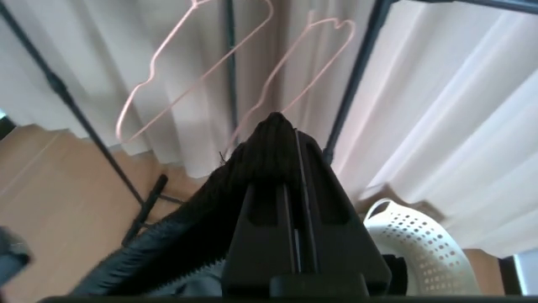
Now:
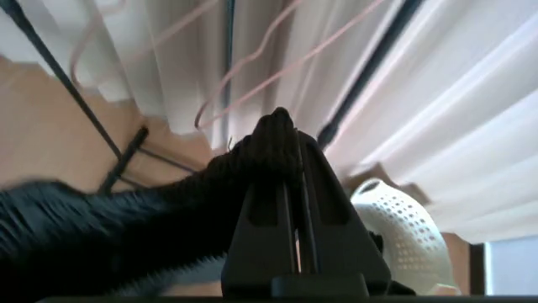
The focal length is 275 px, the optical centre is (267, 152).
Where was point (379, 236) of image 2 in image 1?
[401, 259]
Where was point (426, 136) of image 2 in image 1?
[424, 153]
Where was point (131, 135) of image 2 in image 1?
[152, 184]
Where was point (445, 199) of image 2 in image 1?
[458, 214]
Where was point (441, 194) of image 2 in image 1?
[454, 208]
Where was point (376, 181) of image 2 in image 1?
[386, 201]
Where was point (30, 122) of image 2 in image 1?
[63, 181]
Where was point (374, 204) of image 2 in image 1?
[389, 225]
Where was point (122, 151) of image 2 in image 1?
[144, 199]
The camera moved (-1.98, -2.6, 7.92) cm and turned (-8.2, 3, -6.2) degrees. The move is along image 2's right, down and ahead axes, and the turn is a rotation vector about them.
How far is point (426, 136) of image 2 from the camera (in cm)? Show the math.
In image 1: (424, 153)
Lens distortion: small
Without the rotation = (424, 153) rotated by (8.2, -3, 6.2) degrees = (407, 130)
Parallax in x = 407 − 426 = -19 px
Pixels from centre = 407 − 267 = 140 px
Depth = (focal length × move right − pixels from centre × move ahead) ÷ parallax = (275 × (-1.98) − 140 × 7.92) ÷ (-19) = (-544.5 − 1108.8) ÷ (-19) = -1653.3 ÷ (-19) = 87.0 cm
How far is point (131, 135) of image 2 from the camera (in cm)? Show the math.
In image 1: (152, 184)
Lens distortion: small
Without the rotation = (152, 184) rotated by (8.2, -3, 6.2) degrees = (134, 131)
Parallax in y = 131 − 135 = -4 px, too small to triangulate
Depth by eye ≈ 136.0 cm
